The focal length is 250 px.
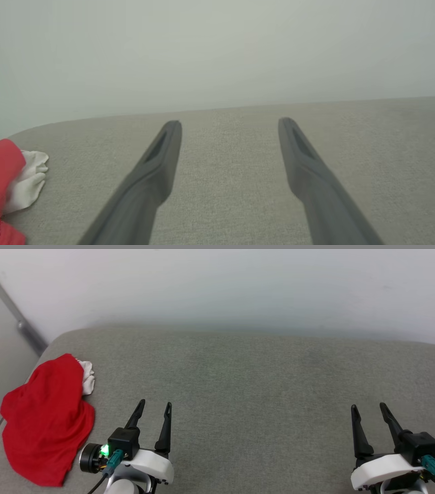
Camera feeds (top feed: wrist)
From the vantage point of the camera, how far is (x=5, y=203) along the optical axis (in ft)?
0.891

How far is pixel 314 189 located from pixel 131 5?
23.02 inches

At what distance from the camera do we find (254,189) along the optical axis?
10.73 inches

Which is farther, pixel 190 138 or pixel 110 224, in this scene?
pixel 190 138

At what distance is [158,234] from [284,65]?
0.494 m

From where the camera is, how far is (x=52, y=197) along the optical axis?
29.5cm

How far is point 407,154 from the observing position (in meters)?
0.300

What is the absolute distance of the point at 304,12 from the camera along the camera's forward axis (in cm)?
53.7

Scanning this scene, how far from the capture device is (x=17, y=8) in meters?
0.540

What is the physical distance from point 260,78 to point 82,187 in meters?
0.455

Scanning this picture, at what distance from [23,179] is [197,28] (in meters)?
0.424

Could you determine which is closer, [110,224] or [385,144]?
[110,224]

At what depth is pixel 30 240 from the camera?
249mm

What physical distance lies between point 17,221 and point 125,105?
1.373 feet

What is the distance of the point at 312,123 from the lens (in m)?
0.387

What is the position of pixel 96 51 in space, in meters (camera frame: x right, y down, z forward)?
(-0.286, -0.168, 0.588)

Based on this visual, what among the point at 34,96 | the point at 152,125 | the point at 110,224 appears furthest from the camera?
the point at 34,96

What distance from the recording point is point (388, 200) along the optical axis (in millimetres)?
242

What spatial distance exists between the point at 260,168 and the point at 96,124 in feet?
1.043

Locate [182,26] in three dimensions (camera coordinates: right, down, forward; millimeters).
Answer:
(-81, -221, 556)

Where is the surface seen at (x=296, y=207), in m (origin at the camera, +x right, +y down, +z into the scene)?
(0.080, 0.087, 0.248)

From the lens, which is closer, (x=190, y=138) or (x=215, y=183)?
(x=215, y=183)

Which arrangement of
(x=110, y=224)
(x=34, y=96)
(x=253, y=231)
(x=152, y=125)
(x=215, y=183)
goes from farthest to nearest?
(x=34, y=96), (x=152, y=125), (x=215, y=183), (x=253, y=231), (x=110, y=224)
